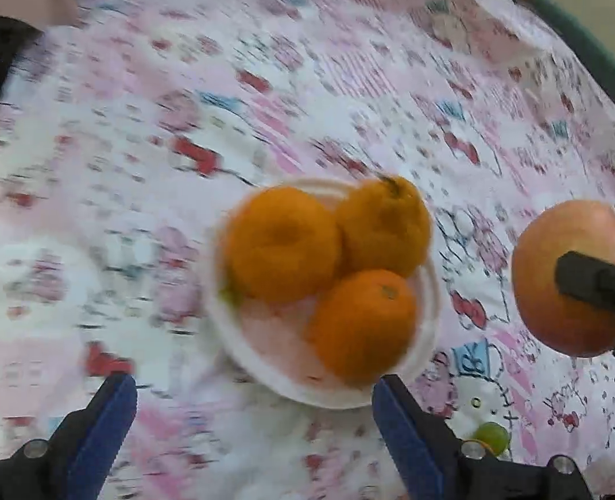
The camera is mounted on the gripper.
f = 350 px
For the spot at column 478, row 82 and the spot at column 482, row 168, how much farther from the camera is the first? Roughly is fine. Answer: Looks like 140 millimeters.
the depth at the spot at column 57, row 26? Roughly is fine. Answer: Close to 340 millimeters.
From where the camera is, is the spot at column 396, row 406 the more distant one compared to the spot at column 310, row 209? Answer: No
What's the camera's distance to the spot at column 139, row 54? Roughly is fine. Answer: Close to 368 millimeters.
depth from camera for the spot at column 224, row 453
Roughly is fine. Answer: Depth: 205 millimeters.
